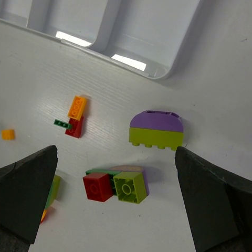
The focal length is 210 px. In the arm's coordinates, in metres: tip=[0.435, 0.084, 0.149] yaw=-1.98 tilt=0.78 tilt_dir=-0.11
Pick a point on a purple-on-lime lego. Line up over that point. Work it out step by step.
Purple-on-lime lego: pixel (156, 126)
Where the gripper would land: (143, 129)
Error right in the picture ≈ 0.016 m
Error up in the picture ≈ 0.004 m
Picture right, in the arm's axes = (cos(yaw), sin(yaw)) = (cos(-1.98), sin(-1.98)) = (-0.398, -0.917)
Picture up, in the arm's axes = (-sin(yaw), cos(yaw)) = (0.917, -0.398)
Move = error right × picture right + error up × picture up = 0.016 × (-0.398, -0.917) + 0.004 × (0.917, -0.398) = (-0.003, -0.016) m
New position = tip + move = (0.435, 0.084) + (-0.003, -0.016) = (0.432, 0.068) m
Distance to move = √((-0.003)² + (-0.016)²) = 0.016 m
Lined up already (within 0.02 m)? 0.016 < 0.02, so yes
